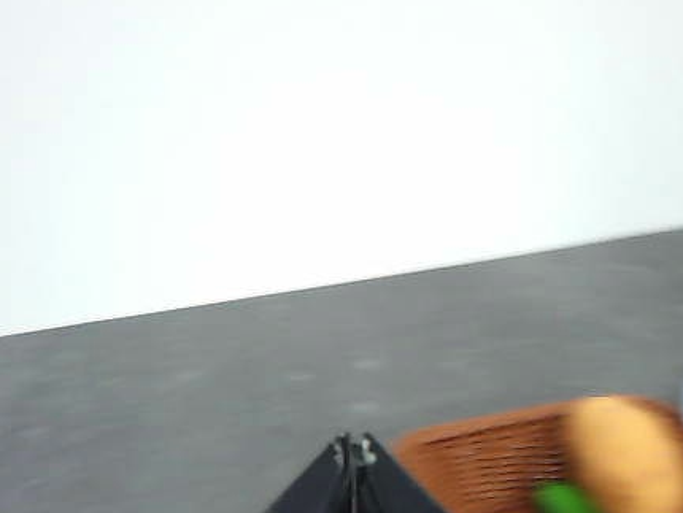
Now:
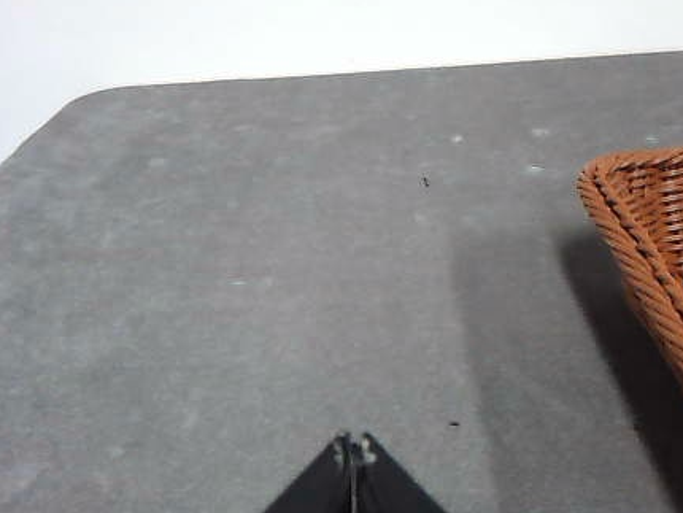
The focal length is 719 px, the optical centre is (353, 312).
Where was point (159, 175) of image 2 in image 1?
[31, 451]
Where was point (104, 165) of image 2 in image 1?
out of view
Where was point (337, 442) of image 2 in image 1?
on the gripper
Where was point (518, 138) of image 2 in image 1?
[347, 375]
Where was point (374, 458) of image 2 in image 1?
on the gripper
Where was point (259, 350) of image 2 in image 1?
out of view
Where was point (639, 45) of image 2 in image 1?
[438, 262]
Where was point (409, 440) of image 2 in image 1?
out of view
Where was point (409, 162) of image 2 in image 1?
[257, 412]
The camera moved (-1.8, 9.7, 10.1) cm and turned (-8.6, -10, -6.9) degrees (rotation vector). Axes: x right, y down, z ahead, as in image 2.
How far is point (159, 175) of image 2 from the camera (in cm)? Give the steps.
In image 1: (31, 451)
Lens distortion: small
Without the rotation = (31, 451) rotated by (8.6, 10, 6.9) degrees = (168, 307)
Shift in y = 307 - 175 = 132 px
Pixels from centre = 307 - 312 = -5 px
Depth = (focal length · move down - pixels from centre · move ahead) / shift = (719 · 9.7 - (-5) · 10.1) / 132 = (6974.3 - (-50.5)) / 132 = 7024.8 / 132 = 53.2 cm
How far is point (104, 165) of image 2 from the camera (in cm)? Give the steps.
In image 1: out of view, so can't triangulate
Depth ≈ 56.5 cm
